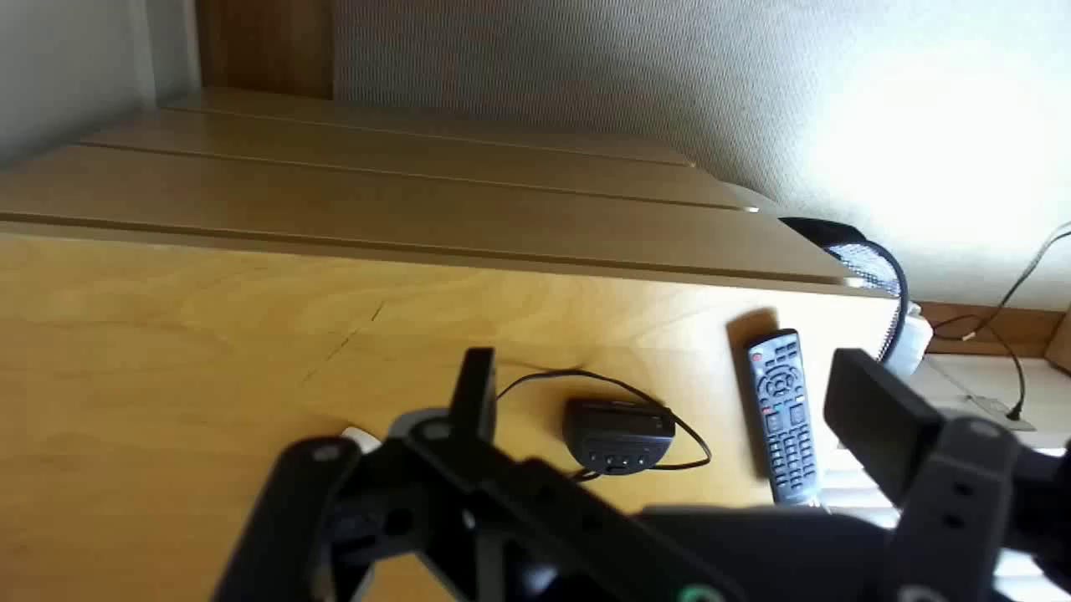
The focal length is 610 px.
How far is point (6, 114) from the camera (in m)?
0.61
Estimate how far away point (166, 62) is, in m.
0.98
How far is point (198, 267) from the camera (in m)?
0.46
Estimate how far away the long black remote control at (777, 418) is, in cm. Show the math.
Physical size ≈ 4.6 cm
Endpoints: (760, 422), (809, 413)
Size in the image = √((809 − 760)² + (422 − 413)²) = 50 px
Depth = focal length × physical size / size in the image = 610 × 4.6 / 50 = 56.1 cm
